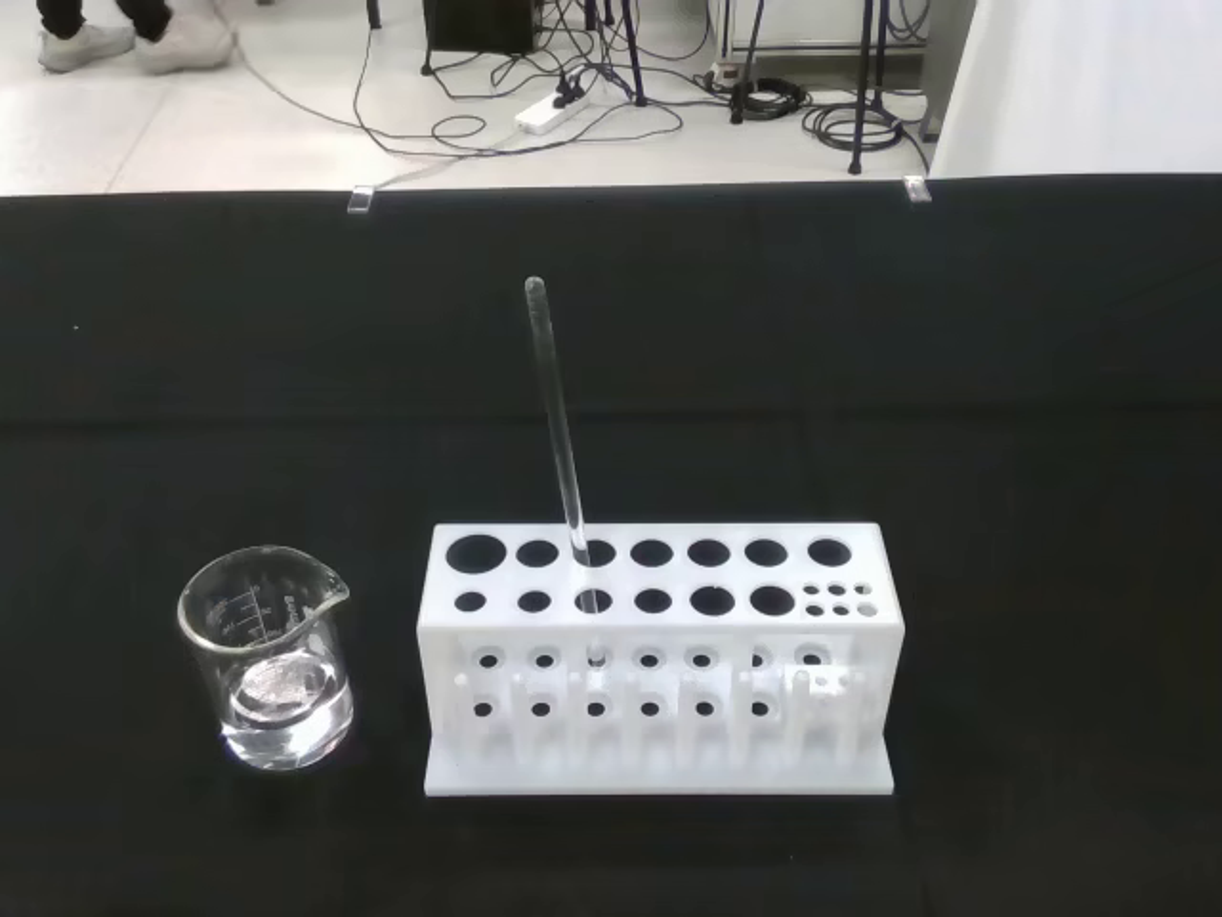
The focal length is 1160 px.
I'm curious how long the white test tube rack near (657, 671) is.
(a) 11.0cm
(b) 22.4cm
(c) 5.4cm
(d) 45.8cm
(b)
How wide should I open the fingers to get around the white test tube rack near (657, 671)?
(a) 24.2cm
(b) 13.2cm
(b)
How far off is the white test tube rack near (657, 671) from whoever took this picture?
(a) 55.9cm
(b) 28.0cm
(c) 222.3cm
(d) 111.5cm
(a)
